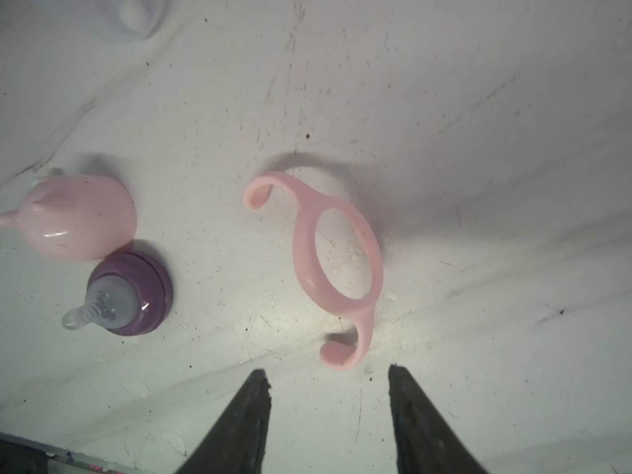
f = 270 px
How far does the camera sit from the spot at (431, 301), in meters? 0.18 m
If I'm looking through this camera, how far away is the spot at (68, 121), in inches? 9 in
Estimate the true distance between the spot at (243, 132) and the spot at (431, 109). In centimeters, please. 13 cm
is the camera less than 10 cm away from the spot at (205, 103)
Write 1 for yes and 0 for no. 0
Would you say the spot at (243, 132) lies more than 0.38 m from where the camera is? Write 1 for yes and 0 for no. 0
